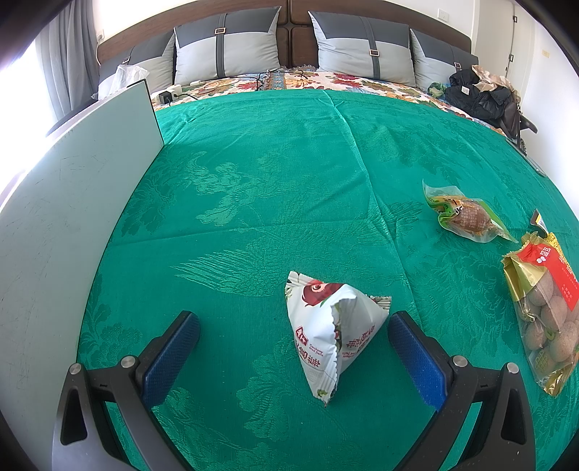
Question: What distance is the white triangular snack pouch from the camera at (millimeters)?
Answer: 74 mm

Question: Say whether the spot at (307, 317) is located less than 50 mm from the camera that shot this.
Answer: no

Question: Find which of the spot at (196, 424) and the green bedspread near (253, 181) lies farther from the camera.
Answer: the green bedspread near (253, 181)

